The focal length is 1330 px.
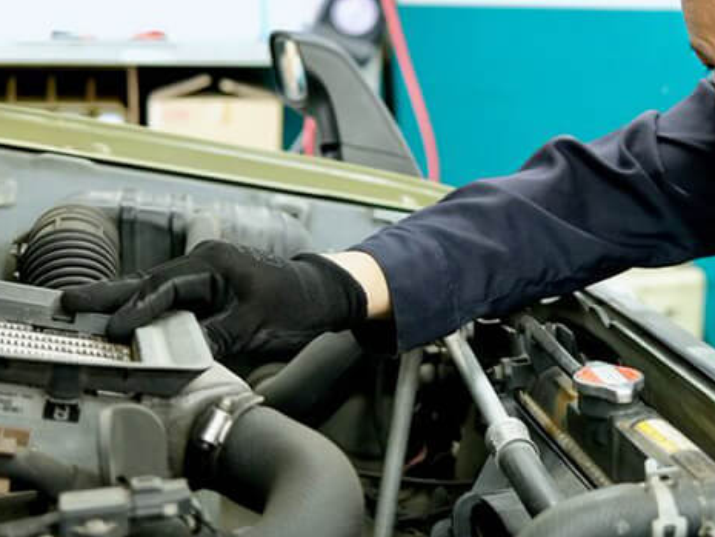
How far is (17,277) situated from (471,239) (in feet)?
1.86

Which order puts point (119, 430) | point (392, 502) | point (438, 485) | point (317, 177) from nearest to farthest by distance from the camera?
1. point (119, 430)
2. point (392, 502)
3. point (438, 485)
4. point (317, 177)

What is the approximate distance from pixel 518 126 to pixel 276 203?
1.74 m

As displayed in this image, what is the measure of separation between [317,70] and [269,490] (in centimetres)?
150

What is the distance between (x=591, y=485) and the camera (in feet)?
3.75

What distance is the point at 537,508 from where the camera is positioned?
1.06 metres

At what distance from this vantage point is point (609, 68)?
341 cm

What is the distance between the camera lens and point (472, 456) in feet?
5.04

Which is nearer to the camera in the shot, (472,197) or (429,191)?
(472,197)

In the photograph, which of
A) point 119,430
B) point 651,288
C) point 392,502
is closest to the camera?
point 119,430

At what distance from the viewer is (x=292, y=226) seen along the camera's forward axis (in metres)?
1.74

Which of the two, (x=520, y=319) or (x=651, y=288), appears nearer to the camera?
(x=520, y=319)

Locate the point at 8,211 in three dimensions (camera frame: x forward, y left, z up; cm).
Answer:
(185, 46, 8)

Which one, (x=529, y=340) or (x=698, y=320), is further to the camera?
(x=698, y=320)

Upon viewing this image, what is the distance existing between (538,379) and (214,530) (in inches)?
18.3

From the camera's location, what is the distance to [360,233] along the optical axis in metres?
1.81

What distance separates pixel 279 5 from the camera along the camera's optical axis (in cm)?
357

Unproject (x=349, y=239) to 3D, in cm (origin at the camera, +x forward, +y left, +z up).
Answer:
(182, 1, 4)

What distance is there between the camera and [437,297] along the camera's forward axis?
1.39 metres

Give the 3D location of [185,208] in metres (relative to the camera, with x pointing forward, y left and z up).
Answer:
(1.76, 0.22, 0.08)

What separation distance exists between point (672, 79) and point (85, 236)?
2161 millimetres

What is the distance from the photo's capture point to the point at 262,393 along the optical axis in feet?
4.92

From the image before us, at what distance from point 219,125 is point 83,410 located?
8.29 ft
